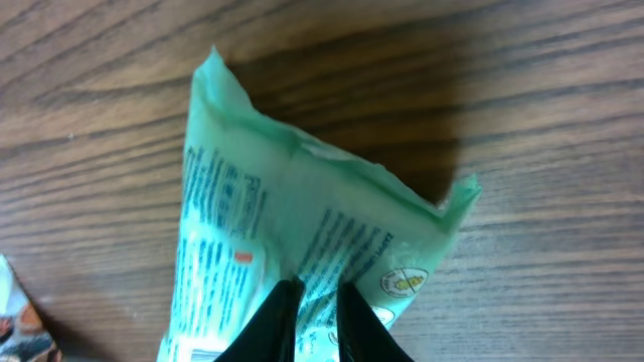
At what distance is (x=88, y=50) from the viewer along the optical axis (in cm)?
9.9

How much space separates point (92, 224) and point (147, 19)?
0.280 feet

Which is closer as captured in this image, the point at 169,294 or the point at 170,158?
the point at 170,158

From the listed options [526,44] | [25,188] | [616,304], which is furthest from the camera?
[25,188]

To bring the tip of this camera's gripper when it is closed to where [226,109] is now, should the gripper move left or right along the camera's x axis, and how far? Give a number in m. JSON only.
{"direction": "left", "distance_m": 0.025}

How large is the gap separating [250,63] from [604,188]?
104mm

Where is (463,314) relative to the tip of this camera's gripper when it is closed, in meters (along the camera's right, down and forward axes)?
(0.052, 0.013, 0.021)

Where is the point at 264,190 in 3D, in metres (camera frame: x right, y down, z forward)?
(-0.015, 0.003, 0.089)

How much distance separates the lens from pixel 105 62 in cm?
9.9

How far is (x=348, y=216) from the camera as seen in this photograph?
8.6 cm

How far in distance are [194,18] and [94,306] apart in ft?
0.46

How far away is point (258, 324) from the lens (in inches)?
2.63

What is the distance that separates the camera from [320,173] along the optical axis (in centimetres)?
8.7

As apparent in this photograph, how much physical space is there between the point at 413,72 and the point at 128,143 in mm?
94

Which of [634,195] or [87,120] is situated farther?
[87,120]

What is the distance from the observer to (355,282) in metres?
0.09

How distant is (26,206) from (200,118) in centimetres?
10.1

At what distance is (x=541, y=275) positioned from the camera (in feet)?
0.34

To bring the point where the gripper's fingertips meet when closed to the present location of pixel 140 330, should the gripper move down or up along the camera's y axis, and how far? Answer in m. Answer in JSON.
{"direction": "down", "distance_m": 0.037}

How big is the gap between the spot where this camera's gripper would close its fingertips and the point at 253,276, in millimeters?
20

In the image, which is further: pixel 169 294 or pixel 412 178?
pixel 169 294

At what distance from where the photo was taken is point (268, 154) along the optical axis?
0.09m

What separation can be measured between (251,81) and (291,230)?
0.145ft

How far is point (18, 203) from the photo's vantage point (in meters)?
0.13

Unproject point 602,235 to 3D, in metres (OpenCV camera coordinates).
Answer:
(0.083, 0.017, 0.095)

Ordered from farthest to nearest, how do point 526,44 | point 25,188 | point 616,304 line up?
point 25,188 → point 616,304 → point 526,44

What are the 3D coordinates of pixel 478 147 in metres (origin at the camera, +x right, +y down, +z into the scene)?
(0.044, -0.009, 0.091)
